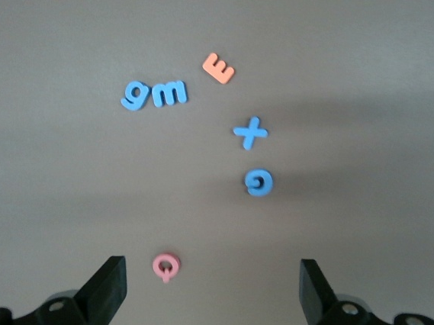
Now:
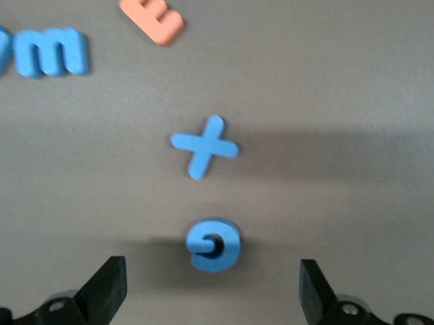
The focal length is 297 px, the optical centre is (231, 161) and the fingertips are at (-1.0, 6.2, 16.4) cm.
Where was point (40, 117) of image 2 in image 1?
[165, 126]
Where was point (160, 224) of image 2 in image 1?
[230, 174]
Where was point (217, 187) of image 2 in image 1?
[258, 152]
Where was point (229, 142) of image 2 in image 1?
[262, 129]
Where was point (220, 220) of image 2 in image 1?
[261, 169]
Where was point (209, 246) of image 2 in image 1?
[256, 183]
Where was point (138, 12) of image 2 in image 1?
[212, 69]
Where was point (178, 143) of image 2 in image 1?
[237, 132]
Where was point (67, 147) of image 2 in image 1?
[179, 140]
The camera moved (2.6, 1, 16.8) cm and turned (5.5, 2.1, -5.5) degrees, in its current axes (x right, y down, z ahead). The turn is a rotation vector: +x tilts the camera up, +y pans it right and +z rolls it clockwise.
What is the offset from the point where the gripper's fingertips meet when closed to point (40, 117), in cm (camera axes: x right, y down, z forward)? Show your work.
Same point in image 1: (165, 126)
Lens distortion: small
Corrected for the turn = (165, 126) rotated by (-5.5, -2.1, 5.5) degrees = (156, 148)
Parallax in x = 156 − 40 = 116 px
Pixels from centre = 156 − 231 = -75 px
Depth = (focal length × move right − pixels from centre × move ahead) ÷ parallax = (297 × 2.6 − (-75) × 16.8) ÷ 116 = (772.2 − (-1260)) ÷ 116 = 2032.2 ÷ 116 = 17.5 cm
Right of the camera = (x − centre x) × depth ÷ focal length = (40 − 231) × 17.5 ÷ 297 = -11.3 cm
Down from the camera = (y − centre y) × depth ÷ focal length = (117 − 161) × 17.5 ÷ 297 = -2.6 cm
Offset = (right, down, depth) − fingertips = (-11.3, -2.6, 17.5) − (-1.0, 6.2, 16.4) = (-10.3, -8.8, 1.1) cm
Is that point where the fingertips would close? no
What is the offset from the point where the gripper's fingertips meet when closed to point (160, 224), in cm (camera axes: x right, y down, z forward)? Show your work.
Same point in image 1: (230, 174)
Lens distortion: small
Corrected for the turn = (230, 174) rotated by (-5.5, -2.1, 5.5) degrees = (216, 202)
Parallax in x = 216 − 160 = 56 px
Pixels from centre = 216 − 231 = -15 px
Depth = (focal length × move right − pixels from centre × move ahead) ÷ parallax = (297 × 2.6 − (-15) × 16.8) ÷ 56 = (772.2 − (-252)) ÷ 56 = 1024.2 ÷ 56 = 18.3 cm
Right of the camera = (x − centre x) × depth ÷ focal length = (160 − 231) × 18.3 ÷ 297 = -4.4 cm
Down from the camera = (y − centre y) × depth ÷ focal length = (224 − 161) × 18.3 ÷ 297 = 3.9 cm
Offset = (right, down, depth) − fingertips = (-4.4, 3.9, 18.3) − (-1.0, 6.2, 16.4) = (-3.4, -2.3, 1.9) cm
Is that point where the fingertips would close? no
